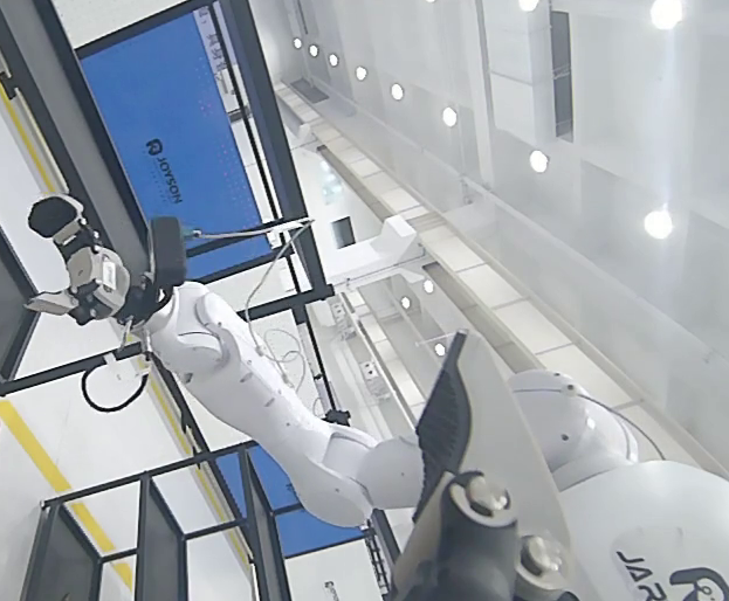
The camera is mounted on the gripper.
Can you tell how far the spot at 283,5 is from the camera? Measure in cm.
About 663.3 centimetres from the camera.
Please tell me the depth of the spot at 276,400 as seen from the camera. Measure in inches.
Roughly 28.1 inches.
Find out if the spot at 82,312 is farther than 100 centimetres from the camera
no
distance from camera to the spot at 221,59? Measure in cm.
292.2 centimetres.
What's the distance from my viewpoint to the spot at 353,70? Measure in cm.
That's 717.9 centimetres.
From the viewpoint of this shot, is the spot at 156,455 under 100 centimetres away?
no
